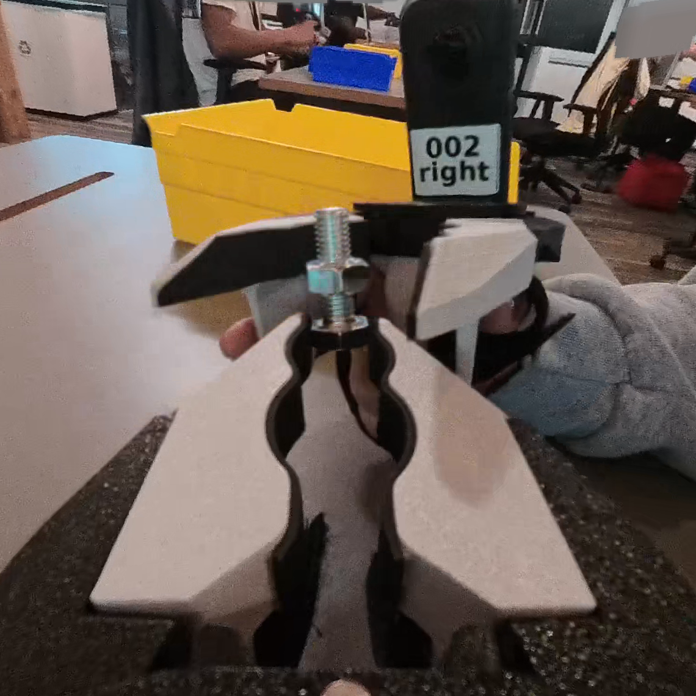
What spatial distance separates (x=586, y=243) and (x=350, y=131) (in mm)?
305

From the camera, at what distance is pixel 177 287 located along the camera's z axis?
120mm

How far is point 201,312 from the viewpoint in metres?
0.350

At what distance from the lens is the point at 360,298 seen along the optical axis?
8.21 inches

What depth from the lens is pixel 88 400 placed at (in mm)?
255

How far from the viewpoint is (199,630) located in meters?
0.060

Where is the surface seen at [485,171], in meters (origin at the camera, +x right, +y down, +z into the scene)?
(0.060, -0.078, 0.222)

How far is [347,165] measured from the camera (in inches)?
13.83

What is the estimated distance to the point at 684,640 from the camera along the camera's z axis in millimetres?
59

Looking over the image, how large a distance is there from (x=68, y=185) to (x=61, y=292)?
268 mm

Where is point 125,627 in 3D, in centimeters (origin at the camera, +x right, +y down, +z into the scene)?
(-2.8, 3.5, 5.9)

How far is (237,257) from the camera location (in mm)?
135

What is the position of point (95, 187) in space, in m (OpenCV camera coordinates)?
(-0.285, -0.180, 0.556)

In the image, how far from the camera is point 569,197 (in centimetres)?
348.3
